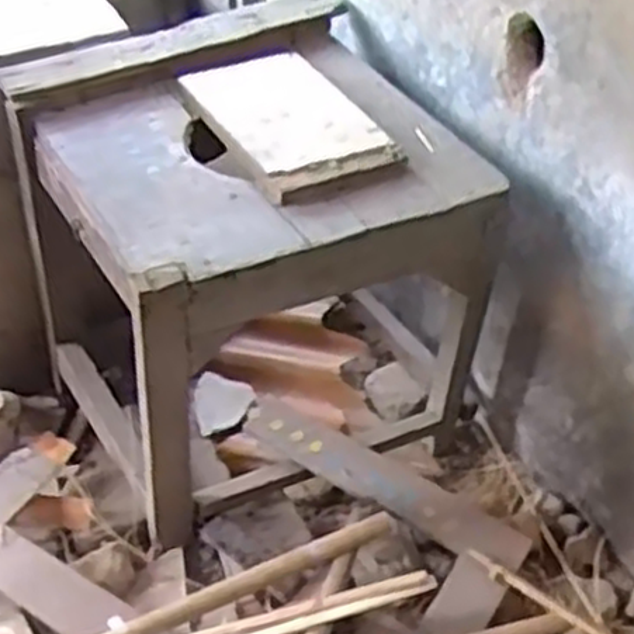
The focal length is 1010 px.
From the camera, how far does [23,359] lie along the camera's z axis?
4.365 ft

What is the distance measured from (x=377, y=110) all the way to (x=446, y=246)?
23.2cm

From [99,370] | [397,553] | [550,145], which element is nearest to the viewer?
[550,145]

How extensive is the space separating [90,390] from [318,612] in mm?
474

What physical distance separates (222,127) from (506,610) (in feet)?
2.068

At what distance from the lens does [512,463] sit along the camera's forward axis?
1.320 metres

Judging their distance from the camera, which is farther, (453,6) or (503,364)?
(503,364)

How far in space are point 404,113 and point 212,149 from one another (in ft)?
0.775

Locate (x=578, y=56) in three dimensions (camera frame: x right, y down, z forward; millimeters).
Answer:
(269, -267, 1055)

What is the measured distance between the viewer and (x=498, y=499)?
129.0 centimetres

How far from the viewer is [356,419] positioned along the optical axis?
1421mm

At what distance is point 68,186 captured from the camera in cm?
106.4

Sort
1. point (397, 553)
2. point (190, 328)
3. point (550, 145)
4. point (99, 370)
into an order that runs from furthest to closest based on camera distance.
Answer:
1. point (99, 370)
2. point (397, 553)
3. point (550, 145)
4. point (190, 328)

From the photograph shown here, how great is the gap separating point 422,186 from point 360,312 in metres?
0.513

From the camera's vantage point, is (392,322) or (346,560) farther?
(392,322)

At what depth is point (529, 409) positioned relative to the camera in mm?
1292

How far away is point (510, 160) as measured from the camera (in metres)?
1.150

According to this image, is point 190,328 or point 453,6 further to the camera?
point 453,6

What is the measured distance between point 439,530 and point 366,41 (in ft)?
2.052

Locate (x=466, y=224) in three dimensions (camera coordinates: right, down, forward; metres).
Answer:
(0.156, -0.097, 1.066)

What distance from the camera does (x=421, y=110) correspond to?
122.1cm

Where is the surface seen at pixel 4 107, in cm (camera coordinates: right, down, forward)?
(-35.4, -23.7, 116.4)

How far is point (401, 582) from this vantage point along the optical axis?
1.107 metres
